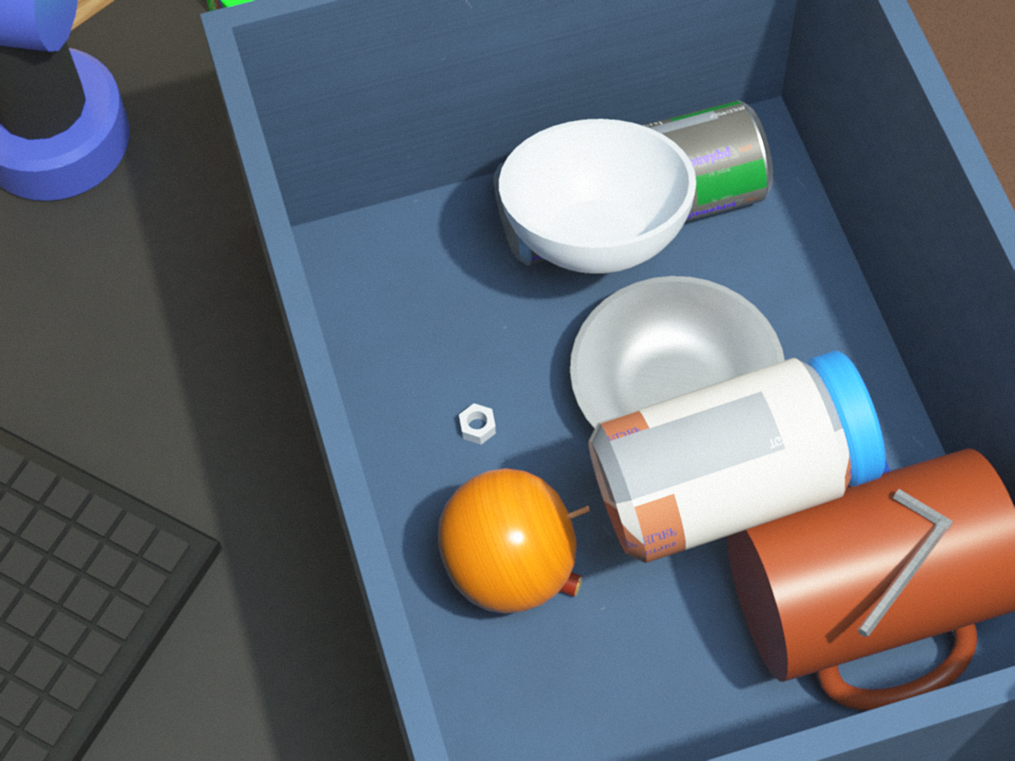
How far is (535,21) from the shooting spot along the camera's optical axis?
2.996ft

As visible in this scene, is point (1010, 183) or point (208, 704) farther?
point (1010, 183)

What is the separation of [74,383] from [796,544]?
0.38 metres

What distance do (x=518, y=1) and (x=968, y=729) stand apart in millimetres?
393

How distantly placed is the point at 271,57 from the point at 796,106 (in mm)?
291

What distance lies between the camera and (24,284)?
0.99m

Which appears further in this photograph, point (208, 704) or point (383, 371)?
point (383, 371)

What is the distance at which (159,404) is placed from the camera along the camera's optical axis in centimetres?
95.7

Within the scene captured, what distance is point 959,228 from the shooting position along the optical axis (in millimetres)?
830

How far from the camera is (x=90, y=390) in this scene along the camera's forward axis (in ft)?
3.16

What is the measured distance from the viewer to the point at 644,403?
3.091 feet

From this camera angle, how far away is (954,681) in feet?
2.84

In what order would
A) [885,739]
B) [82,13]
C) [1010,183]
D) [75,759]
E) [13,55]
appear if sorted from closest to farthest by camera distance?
1. [885,739]
2. [75,759]
3. [13,55]
4. [82,13]
5. [1010,183]

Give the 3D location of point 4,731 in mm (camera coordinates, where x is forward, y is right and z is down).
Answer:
(862, -225, 158)

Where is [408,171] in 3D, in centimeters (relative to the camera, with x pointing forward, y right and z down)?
(98.9, -5.1, -10.8)

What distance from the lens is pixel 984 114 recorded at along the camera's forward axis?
2.10 meters

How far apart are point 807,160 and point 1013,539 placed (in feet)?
0.91

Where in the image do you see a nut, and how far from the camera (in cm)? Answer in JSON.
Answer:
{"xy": [475, 414], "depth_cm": 94.1}
